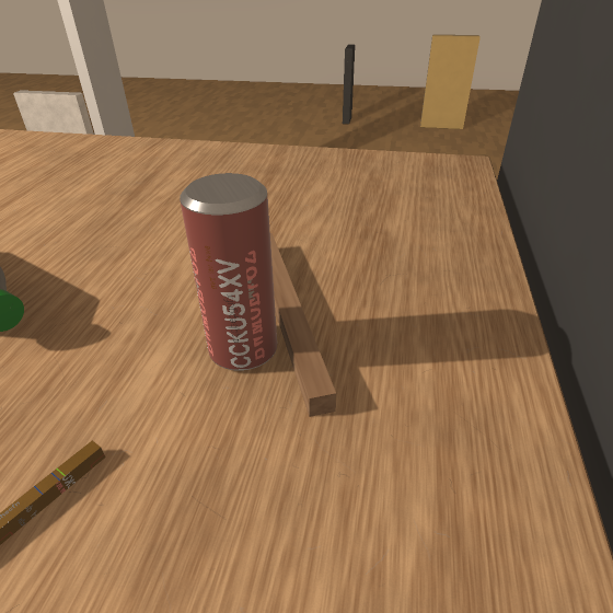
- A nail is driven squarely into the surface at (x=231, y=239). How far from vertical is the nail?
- approximately 90°
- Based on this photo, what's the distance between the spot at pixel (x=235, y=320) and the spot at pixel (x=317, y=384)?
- approximately 7.0 cm
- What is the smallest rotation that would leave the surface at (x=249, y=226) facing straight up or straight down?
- approximately 90°
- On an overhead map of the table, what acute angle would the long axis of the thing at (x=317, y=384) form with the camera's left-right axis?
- approximately 76°
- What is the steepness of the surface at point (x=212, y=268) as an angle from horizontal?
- approximately 90°
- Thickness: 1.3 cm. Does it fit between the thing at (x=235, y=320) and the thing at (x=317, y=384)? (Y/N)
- N
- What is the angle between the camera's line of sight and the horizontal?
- approximately 38°
